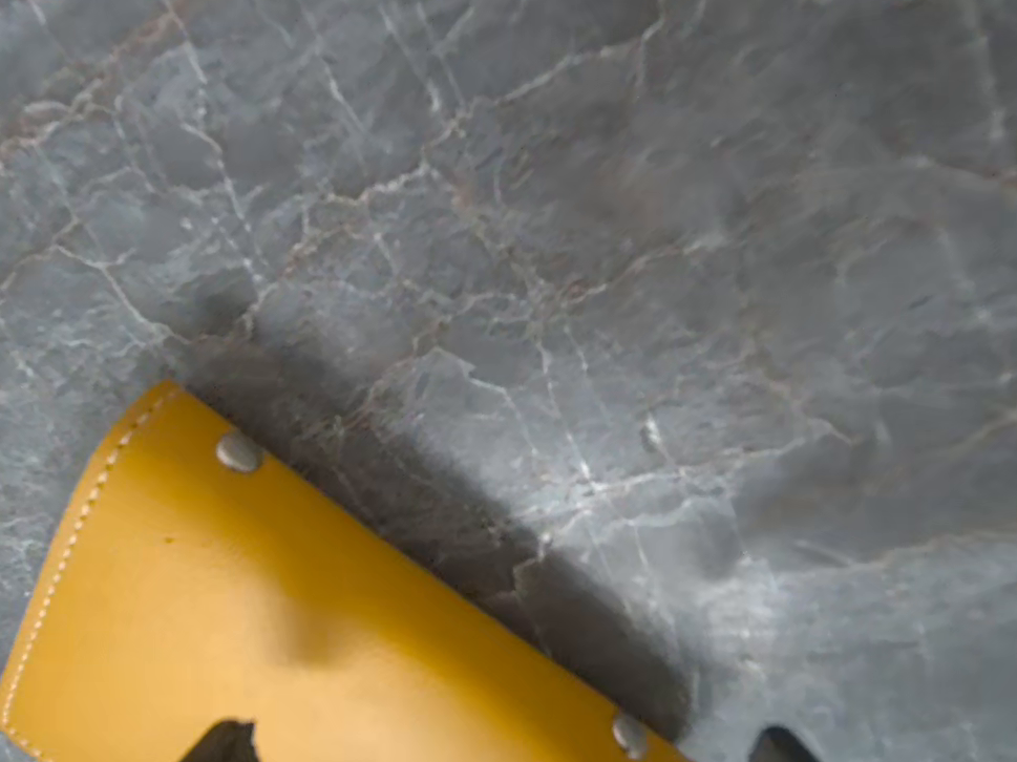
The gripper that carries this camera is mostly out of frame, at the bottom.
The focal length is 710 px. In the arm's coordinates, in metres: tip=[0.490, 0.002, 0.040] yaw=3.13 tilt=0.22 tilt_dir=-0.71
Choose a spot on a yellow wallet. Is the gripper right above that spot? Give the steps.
Yellow wallet: pixel (355, 651)
Spot straight below the gripper: (510, 686)
Gap right in the image ≈ -0.022 m
Gap up in the image ≈ 0.007 m
Image right, in the arm's axes = (cos(yaw), sin(yaw)) = (cos(3.13), sin(3.13)) = (-1.000, 0.012)
Image up, in the arm's axes = (-sin(yaw), cos(yaw)) = (-0.012, -1.000)
Move = gap right × image right + gap up × image up = -0.022 × (-1.000, 0.012) + 0.007 × (-0.012, -1.000) = (0.022, -0.007) m
Target = tip + move = (0.490, 0.002) + (0.022, -0.007) = (0.512, -0.005) m
Length of the move = √(0.022² + (-0.007)²) = 0.023 m
Lined up (within 0.02 m)? 0.023 ≥ 0.02, so no
